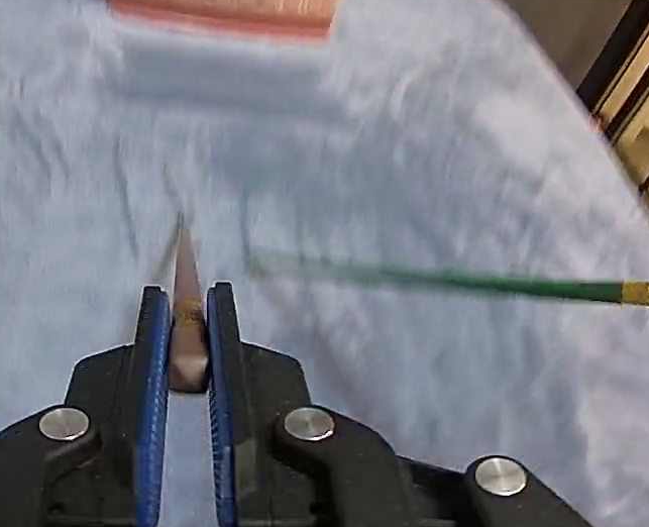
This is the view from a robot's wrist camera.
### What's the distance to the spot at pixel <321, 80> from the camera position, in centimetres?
About 45.3 centimetres.

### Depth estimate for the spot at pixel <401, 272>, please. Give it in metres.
That's 0.361 metres.

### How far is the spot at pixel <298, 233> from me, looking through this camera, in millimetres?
Around 352 millimetres.

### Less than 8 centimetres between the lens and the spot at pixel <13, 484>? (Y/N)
Y.

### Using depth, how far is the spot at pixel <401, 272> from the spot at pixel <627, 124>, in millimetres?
About 1094 millimetres.

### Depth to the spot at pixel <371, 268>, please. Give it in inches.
The depth is 14.0 inches.

